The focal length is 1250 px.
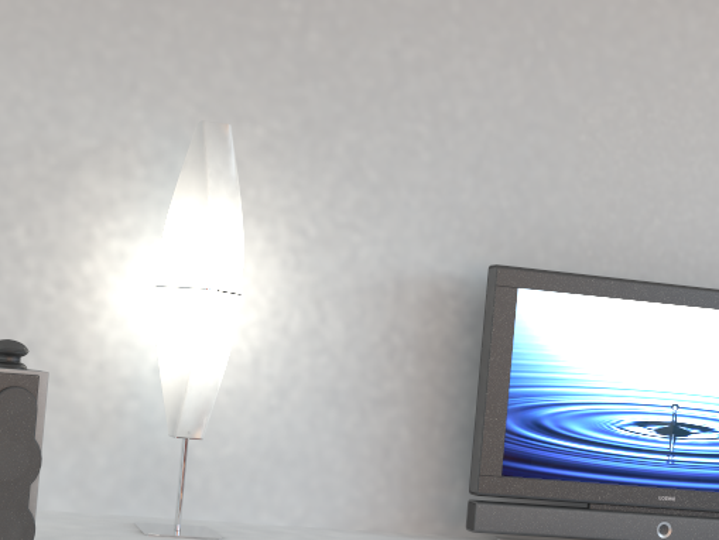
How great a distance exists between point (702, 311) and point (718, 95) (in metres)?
0.85

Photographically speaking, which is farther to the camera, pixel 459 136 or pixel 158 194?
pixel 459 136

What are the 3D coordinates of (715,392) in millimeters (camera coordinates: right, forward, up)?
(1194, 4372, -417)

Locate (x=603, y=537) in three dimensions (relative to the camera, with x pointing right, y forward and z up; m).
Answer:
(0.80, 4.22, -0.89)

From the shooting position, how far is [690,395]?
4.34m

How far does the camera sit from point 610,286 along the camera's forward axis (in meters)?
4.26

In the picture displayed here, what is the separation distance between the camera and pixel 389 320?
14.0ft

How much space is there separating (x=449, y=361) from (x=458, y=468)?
370mm

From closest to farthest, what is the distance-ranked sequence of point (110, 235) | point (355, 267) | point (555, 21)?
point (110, 235) → point (355, 267) → point (555, 21)

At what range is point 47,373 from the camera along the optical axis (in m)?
3.03

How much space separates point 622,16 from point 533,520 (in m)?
1.80

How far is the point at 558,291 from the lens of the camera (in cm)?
420

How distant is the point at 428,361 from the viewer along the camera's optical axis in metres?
4.31

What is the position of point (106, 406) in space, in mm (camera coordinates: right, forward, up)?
(-811, 3956, -437)

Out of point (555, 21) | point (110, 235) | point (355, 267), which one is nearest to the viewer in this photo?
point (110, 235)

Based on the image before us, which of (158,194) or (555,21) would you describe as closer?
(158,194)

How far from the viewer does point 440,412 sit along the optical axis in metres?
4.32

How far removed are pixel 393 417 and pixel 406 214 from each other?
2.27 feet

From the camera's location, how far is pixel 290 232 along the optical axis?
418 centimetres

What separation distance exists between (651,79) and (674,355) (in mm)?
1004

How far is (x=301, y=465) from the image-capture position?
4152 millimetres

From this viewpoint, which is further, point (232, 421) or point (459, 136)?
point (459, 136)

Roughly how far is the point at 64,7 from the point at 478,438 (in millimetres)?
1928
